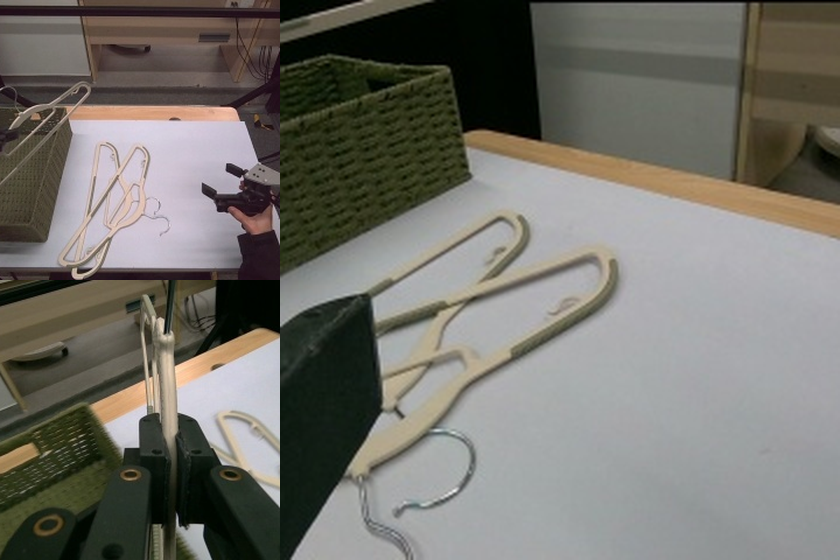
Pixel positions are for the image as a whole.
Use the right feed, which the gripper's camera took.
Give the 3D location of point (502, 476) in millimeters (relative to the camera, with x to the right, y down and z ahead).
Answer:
(-30, 102, 264)

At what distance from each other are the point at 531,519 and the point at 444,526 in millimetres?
42

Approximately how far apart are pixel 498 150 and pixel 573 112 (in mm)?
1236

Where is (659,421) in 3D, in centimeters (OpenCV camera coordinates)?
(5.5, 7.8, 28.0)

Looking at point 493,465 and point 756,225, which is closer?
point 493,465

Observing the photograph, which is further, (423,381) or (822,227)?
(822,227)

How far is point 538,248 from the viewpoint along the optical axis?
44.3cm

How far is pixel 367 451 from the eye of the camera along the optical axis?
0.283 metres

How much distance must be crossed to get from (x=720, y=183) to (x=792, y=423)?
331mm

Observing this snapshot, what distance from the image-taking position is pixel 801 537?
219mm

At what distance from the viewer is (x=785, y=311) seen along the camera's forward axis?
1.111 ft

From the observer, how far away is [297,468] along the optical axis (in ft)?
0.217

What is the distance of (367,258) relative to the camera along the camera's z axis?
0.464 metres

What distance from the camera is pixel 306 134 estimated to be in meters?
0.433

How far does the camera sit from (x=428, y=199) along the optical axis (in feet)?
1.793

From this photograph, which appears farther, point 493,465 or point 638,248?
point 638,248

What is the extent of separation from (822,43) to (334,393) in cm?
149.6
